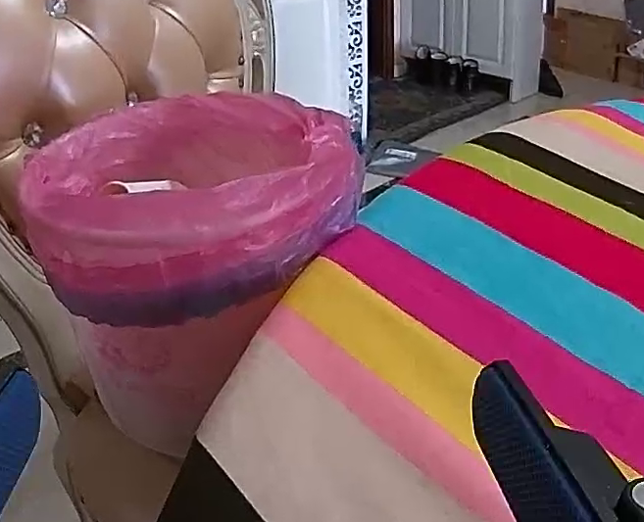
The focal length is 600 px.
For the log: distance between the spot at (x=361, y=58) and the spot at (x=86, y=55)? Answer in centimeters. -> 186.3 cm
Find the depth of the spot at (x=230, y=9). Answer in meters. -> 0.717 m
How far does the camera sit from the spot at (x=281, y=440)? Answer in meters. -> 0.239 m
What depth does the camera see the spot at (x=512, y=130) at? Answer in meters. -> 0.553 m
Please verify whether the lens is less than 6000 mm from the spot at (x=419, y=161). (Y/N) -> Y
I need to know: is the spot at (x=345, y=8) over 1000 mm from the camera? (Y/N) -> Y
